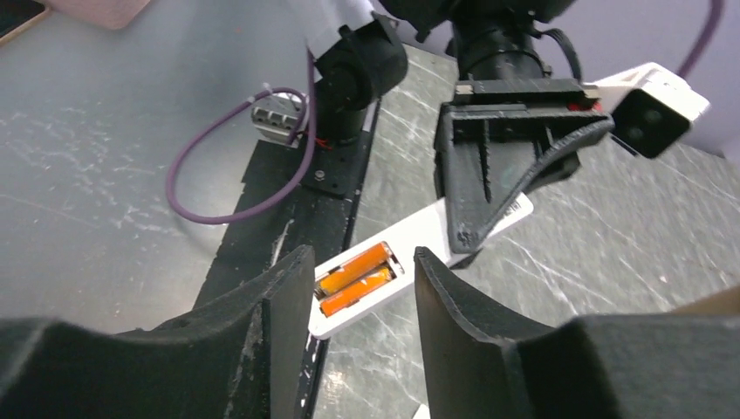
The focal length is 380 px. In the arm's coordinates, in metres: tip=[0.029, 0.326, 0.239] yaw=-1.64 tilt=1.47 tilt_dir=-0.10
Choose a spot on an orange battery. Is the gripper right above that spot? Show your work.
Orange battery: at (379, 278)
Where the gripper would land: (331, 311)
Gap right in the picture ≈ 0.024 m
Gap up in the picture ≈ 0.018 m
Picture right, in the arm's axes = (cos(yaw), sin(yaw)) = (cos(-1.64), sin(-1.64)) = (-0.069, -0.998)
Picture up, in the arm's axes = (-sin(yaw), cos(yaw)) = (0.998, -0.069)
Move = gap right · picture right + gap up · picture up = 0.024 · (-0.069, -0.998) + 0.018 · (0.998, -0.069) = (0.016, -0.025) m
New position = tip + move = (0.029, 0.326) + (0.016, -0.025) = (0.045, 0.301) m
Length of the move = √(0.016² + (-0.025)²) = 0.030 m
Lined up (within 0.02 m)? 0.030 ≥ 0.02, so no
